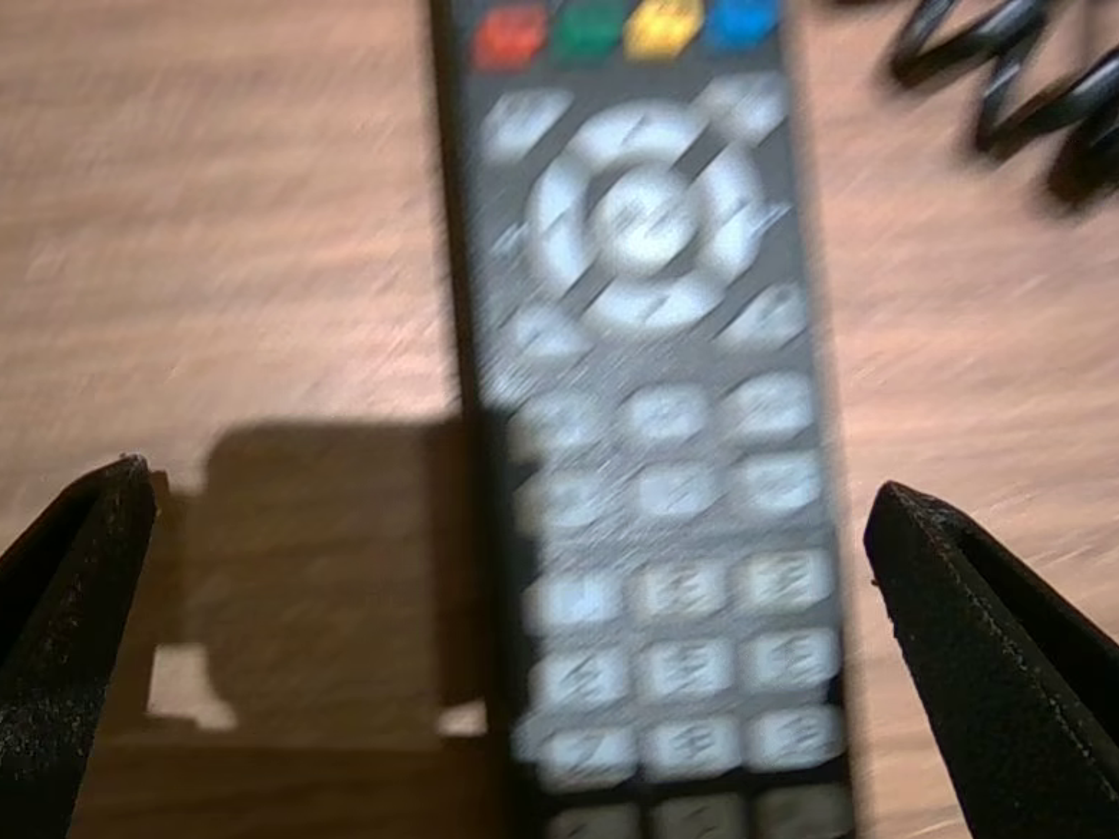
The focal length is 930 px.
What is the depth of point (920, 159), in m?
0.151
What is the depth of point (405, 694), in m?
0.142
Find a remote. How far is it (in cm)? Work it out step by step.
Pixel: (646, 406)
Opposite edges: (489, 522), (832, 492)
Size in the image = sqrt((832 - 489)^2 + (522 - 492)^2) = 344 px
Physical size ≈ 4.8 cm
Depth = focal length * physical size / size in the image = 930 * 4.8 / 344 = 13.0 cm
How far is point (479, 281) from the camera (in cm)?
13.1
